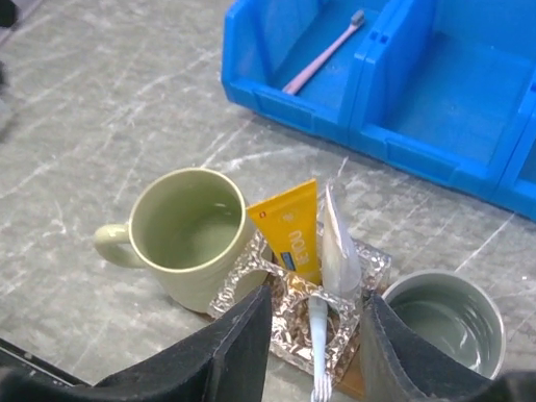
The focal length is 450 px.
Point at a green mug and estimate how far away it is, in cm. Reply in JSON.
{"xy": [185, 231], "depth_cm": 41.8}
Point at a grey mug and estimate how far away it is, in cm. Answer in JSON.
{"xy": [444, 323], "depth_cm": 37.7}
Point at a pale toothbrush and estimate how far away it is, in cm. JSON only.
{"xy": [317, 348], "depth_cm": 28.9}
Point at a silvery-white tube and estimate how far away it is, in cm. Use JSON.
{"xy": [337, 247], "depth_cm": 26.0}
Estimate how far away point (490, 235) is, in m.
0.45
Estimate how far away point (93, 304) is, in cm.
44.0
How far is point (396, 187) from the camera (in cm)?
47.9
